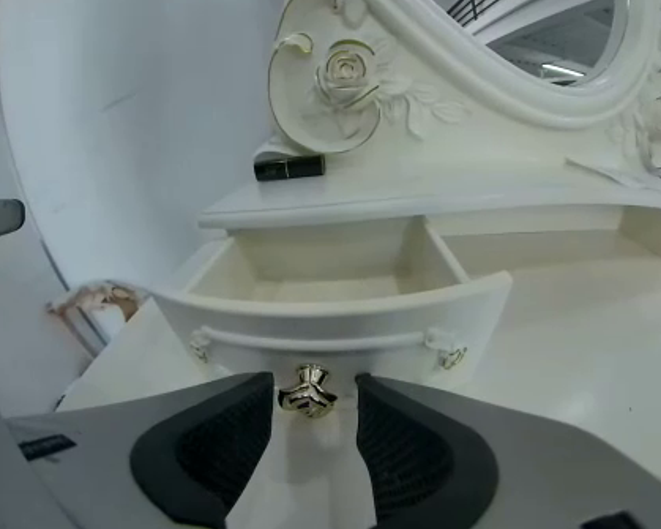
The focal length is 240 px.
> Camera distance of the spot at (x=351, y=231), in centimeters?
17.2 centimeters.
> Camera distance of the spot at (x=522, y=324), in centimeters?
16.2 centimeters.
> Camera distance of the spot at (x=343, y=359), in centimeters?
10.3 centimeters.
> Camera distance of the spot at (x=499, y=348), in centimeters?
15.2 centimeters.
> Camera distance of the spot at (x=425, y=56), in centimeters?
17.9 centimeters.
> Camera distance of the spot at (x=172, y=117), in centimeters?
25.4 centimeters.
